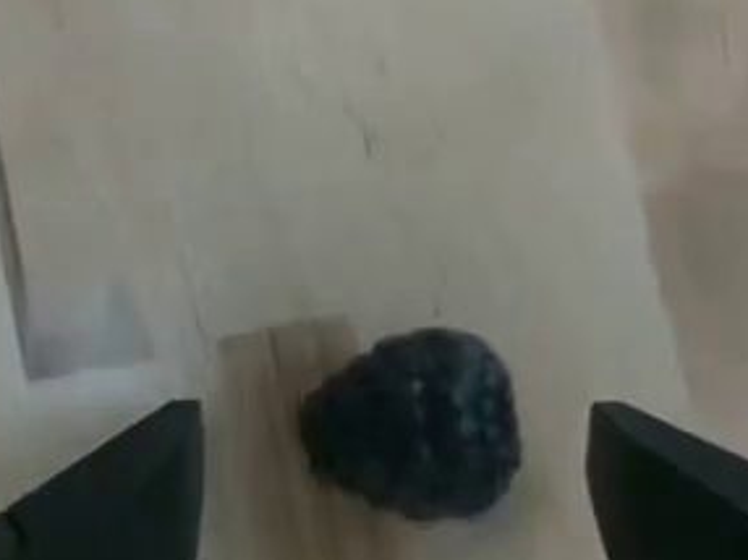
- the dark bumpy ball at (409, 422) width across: 2.8 cm
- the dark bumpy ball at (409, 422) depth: 10.6 cm
